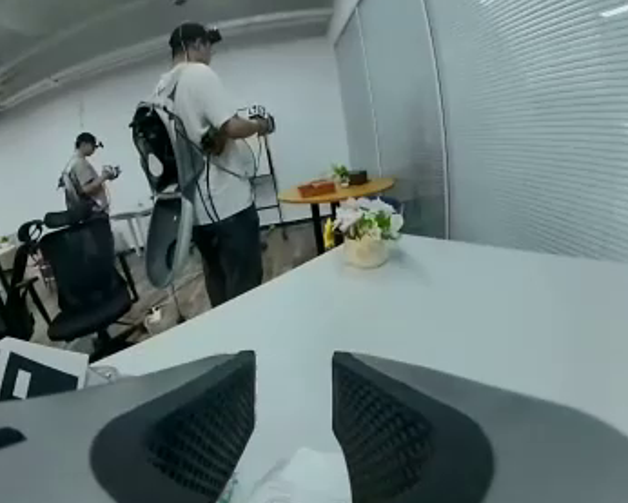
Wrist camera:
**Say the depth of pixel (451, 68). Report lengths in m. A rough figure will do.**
1.16m

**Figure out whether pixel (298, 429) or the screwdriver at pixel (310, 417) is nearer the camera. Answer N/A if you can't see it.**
N/A

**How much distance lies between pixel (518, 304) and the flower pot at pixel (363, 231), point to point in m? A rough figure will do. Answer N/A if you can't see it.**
0.41m

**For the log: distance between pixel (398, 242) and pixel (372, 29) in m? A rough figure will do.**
2.07m

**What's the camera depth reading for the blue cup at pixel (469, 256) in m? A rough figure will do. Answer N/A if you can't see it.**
N/A

